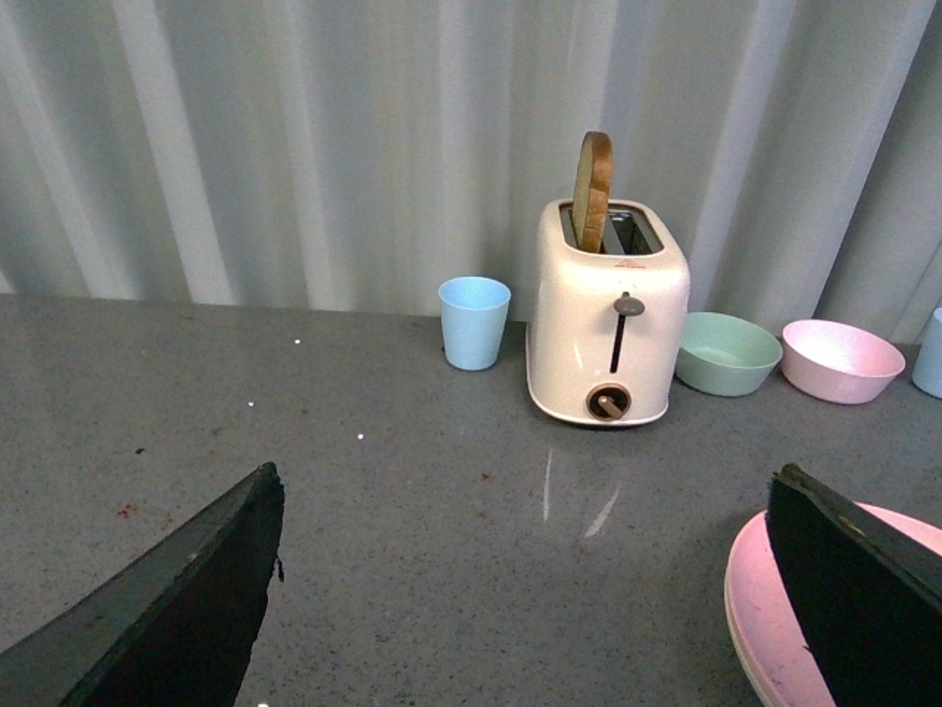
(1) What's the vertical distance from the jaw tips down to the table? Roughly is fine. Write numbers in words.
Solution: twenty-seven centimetres
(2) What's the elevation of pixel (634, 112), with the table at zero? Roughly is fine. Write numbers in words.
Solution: twenty-five centimetres
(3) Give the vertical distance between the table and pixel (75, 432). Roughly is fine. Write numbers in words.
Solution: zero centimetres
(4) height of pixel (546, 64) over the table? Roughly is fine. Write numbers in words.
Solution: twenty-nine centimetres
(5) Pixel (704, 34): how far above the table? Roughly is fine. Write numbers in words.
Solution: thirty-three centimetres
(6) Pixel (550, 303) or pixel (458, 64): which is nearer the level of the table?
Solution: pixel (550, 303)
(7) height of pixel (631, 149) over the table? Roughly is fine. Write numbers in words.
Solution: twenty-two centimetres
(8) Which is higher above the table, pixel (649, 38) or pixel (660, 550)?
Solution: pixel (649, 38)
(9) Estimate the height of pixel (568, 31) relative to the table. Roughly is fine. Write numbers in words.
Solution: thirty-two centimetres
